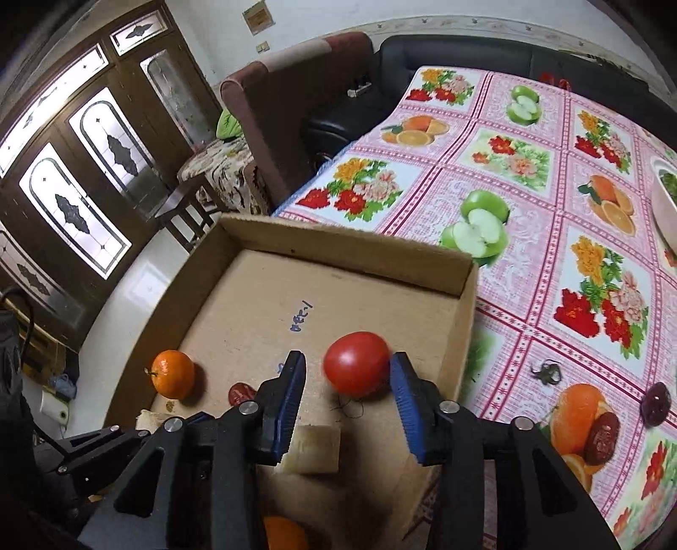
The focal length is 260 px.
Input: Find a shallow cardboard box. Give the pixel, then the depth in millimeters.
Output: (347, 250), 164 mm
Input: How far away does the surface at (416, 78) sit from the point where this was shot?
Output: I'd say 291 mm.
